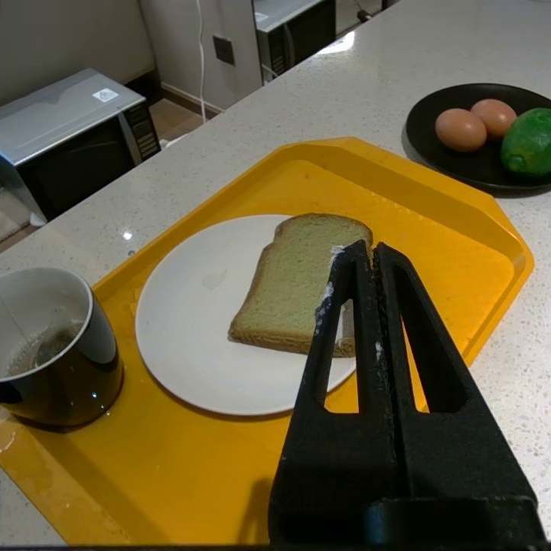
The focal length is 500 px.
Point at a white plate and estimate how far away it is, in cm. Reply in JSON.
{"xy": [233, 377], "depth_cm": 38.3}
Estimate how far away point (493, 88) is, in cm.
63.3
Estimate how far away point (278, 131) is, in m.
0.610
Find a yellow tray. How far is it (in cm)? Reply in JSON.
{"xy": [155, 477], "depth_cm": 34.5}
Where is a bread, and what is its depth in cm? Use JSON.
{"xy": [274, 324], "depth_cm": 39.6}
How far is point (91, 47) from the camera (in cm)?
182.7
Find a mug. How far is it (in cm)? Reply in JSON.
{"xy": [29, 341], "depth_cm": 36.6}
